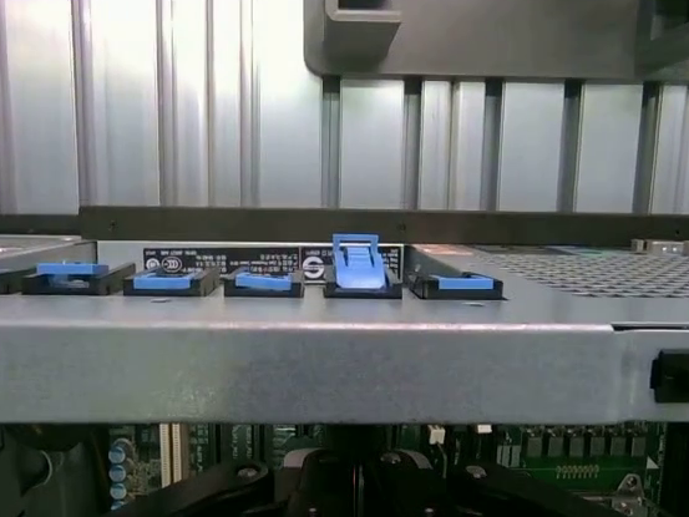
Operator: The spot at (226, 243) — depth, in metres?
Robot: Approximately 0.227 metres
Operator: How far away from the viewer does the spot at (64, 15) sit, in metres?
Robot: Approximately 0.224 metres
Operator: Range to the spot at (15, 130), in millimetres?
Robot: Approximately 228 millimetres
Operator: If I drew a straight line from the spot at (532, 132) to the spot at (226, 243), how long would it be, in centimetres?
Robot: Approximately 16.0 centimetres
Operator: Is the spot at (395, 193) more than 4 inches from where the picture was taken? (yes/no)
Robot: Yes
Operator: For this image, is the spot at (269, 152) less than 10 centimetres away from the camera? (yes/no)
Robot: No
